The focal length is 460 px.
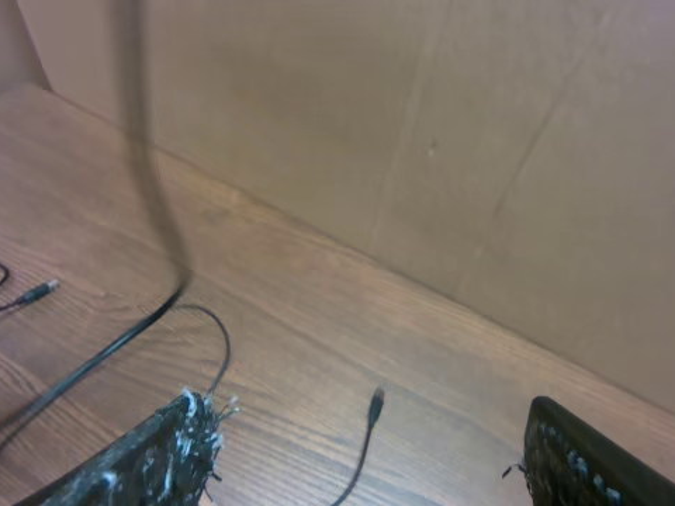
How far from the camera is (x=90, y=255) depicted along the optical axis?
666mm

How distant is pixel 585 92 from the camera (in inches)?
15.52

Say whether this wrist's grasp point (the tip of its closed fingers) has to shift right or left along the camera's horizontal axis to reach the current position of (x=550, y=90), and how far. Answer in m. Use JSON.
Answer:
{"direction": "right", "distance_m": 0.192}

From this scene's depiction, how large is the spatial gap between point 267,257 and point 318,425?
0.848ft

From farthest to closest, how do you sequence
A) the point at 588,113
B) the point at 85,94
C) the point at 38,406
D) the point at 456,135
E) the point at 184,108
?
the point at 85,94 → the point at 184,108 → the point at 38,406 → the point at 456,135 → the point at 588,113

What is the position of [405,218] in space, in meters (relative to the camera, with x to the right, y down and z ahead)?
(0.094, -0.047, 0.617)

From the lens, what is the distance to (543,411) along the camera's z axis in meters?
0.083

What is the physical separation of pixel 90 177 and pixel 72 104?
8.28 inches

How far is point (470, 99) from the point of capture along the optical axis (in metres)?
0.458

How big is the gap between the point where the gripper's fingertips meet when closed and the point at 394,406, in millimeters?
495

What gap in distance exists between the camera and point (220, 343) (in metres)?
0.595

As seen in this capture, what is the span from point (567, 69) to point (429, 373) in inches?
15.33

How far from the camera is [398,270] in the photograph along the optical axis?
2.275 ft

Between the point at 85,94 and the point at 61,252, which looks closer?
the point at 61,252

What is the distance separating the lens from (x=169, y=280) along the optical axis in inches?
25.56

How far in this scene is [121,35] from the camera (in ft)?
2.248

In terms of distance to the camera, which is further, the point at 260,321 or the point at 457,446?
the point at 260,321

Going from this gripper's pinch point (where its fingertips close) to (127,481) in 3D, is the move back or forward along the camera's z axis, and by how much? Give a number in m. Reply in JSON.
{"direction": "back", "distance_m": 0.031}

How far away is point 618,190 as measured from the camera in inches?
17.08

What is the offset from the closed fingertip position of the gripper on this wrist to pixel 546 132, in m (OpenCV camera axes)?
(0.201, -0.155, 0.343)

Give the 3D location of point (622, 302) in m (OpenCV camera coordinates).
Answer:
(0.341, 0.060, 0.516)

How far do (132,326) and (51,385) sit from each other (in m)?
0.104

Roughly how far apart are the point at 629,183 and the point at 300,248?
1.469 ft

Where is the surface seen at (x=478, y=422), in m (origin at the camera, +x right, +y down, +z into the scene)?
(0.177, 0.211, 0.554)

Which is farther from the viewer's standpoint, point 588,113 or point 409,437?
point 409,437

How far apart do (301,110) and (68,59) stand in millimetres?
475

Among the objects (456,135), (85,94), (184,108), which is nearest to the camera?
(456,135)
